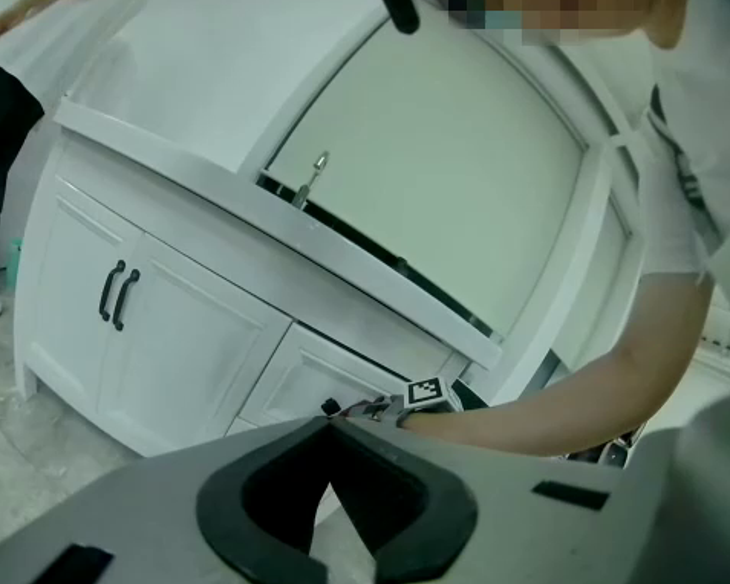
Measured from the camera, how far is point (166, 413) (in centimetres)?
31.4

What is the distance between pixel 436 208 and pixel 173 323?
108.4cm

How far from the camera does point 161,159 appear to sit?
0.23 meters

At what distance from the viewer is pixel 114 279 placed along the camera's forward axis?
25.4 centimetres

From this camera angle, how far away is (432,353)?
0.43 m

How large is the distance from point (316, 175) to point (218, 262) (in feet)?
1.60

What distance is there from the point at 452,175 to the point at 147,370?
131.6 centimetres

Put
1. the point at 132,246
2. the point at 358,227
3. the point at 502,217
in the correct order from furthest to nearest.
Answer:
the point at 502,217
the point at 358,227
the point at 132,246

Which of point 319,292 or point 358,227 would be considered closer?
point 319,292

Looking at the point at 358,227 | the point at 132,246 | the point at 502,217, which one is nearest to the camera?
the point at 132,246

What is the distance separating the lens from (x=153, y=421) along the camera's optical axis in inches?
12.13

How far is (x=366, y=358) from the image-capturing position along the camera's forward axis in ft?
1.31

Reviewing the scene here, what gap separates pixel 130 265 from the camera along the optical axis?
0.26 metres

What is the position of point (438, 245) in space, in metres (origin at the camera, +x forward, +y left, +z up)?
(1.076, -0.343, 0.217)

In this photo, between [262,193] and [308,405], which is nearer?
[262,193]

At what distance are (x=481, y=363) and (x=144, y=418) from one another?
2.241ft

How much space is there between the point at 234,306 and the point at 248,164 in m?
0.68

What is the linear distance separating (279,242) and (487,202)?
3.798 ft

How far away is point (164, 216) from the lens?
0.887 ft

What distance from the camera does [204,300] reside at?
0.31m

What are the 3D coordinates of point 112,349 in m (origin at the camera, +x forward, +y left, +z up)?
(0.269, 0.467, -0.103)

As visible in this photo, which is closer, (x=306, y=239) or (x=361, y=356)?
(x=306, y=239)

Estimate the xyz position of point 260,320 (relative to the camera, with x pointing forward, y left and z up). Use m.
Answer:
(0.340, 0.164, -0.045)
